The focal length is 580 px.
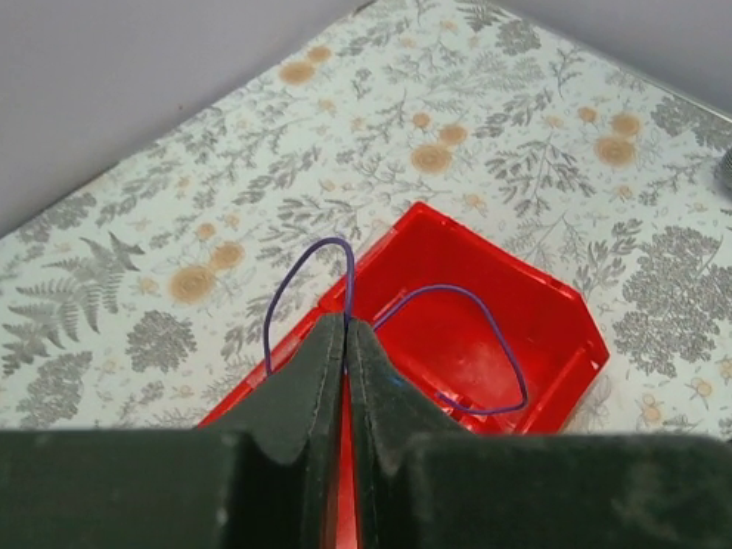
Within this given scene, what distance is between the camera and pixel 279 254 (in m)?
0.529

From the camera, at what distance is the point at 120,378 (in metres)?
0.471

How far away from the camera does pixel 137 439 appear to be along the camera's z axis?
1.31 inches

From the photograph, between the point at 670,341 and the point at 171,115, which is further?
the point at 171,115

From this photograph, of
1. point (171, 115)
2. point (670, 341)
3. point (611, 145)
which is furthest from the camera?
point (171, 115)

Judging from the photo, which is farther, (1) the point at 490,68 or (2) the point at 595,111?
(1) the point at 490,68

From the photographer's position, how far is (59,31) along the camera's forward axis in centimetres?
48.1

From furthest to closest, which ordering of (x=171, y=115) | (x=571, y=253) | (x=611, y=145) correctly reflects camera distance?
(x=171, y=115) > (x=611, y=145) > (x=571, y=253)

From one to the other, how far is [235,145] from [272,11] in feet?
0.536

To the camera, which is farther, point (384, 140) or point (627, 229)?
point (384, 140)

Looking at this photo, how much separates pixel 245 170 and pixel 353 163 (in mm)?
110

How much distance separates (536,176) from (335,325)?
475 millimetres

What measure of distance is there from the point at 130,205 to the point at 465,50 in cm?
41.2

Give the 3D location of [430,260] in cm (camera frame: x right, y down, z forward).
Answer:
(5.3, -1.2, 48.4)

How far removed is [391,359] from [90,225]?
1.733 feet

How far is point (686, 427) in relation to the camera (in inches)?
16.96

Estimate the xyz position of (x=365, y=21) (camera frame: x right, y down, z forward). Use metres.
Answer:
(-0.001, -0.314, 0.709)

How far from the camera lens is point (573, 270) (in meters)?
0.506

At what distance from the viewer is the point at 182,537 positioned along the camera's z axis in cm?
3.4

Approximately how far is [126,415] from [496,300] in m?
0.306

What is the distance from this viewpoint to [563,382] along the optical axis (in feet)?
1.339

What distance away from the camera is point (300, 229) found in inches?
21.36

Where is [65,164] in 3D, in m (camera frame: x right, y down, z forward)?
(-0.298, -0.109, 0.561)
